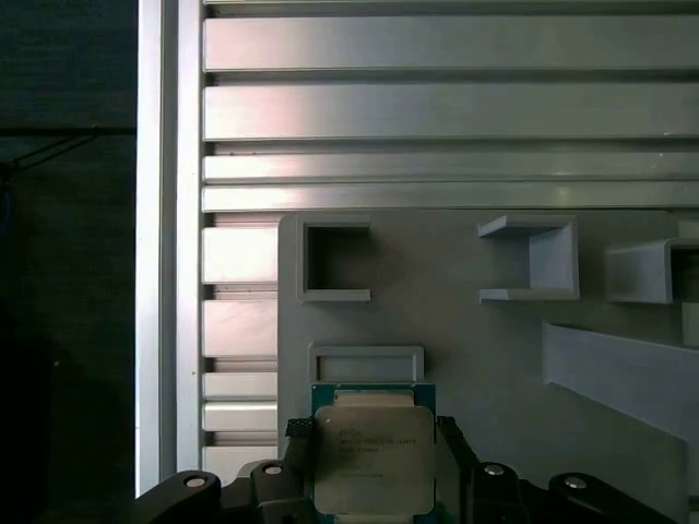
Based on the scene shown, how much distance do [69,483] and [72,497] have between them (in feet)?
0.12

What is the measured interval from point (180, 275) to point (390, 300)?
0.380 ft

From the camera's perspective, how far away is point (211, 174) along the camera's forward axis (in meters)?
0.24

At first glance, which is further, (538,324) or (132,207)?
(132,207)

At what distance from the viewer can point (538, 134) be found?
0.24 m

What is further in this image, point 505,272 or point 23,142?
point 23,142

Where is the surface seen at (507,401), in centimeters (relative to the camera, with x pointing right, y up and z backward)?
(8.5, -7.2, -22.9)

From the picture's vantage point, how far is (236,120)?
242 millimetres

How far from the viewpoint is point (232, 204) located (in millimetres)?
241

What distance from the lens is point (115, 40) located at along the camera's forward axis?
1121mm

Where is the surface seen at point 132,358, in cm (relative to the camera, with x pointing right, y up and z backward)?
(-53.1, -22.8, -106.7)

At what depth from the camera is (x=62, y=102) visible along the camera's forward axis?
1.11 meters

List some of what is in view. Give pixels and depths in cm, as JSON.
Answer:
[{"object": "tray", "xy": [459, 329], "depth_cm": 23.1}, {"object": "slatted aluminium table", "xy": [437, 108], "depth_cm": 24.3}, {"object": "cpu", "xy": [372, 461], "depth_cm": 15.0}]

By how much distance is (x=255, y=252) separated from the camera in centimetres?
23.9

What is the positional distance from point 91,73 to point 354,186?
3.924 feet

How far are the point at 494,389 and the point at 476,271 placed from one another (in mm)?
63

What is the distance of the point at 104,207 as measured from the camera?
1094 mm
